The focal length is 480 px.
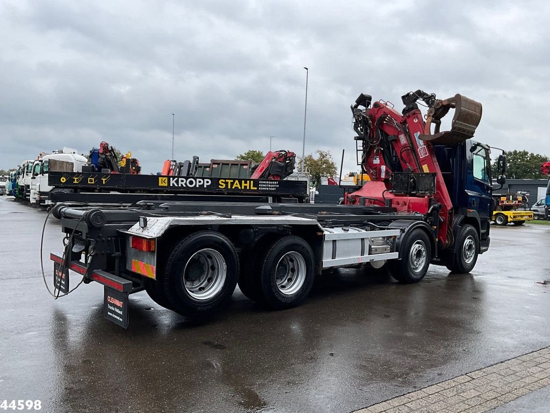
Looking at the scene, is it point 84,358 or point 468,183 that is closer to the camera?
point 84,358

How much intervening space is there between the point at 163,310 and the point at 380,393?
3290 millimetres

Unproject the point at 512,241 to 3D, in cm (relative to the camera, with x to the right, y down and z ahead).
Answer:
(881, 131, 1802)

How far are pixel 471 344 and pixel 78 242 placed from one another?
4796 millimetres

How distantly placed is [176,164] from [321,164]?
35.9 meters

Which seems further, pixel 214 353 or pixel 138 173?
pixel 138 173

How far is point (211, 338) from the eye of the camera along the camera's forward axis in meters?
5.27

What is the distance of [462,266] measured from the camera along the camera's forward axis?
393 inches

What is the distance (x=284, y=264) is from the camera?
21.8ft

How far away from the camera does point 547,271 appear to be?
10.8 metres

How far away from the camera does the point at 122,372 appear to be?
425cm

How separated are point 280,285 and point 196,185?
12827 mm

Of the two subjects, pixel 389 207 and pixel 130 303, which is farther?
pixel 389 207

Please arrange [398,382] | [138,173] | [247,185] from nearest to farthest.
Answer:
1. [398,382]
2. [247,185]
3. [138,173]

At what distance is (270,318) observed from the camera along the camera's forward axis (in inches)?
242

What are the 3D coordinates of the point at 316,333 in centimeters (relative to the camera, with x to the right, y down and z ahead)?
(48, 146, 559)

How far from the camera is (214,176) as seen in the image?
23688 millimetres

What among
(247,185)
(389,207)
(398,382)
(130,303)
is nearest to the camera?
(398,382)

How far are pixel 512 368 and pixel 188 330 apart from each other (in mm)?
3386

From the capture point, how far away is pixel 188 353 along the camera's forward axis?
4.80 metres

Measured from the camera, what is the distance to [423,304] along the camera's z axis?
23.7 feet

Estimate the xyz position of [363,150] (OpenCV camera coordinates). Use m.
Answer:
(2.01, -1.27, 10.97)

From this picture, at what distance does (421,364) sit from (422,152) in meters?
6.01
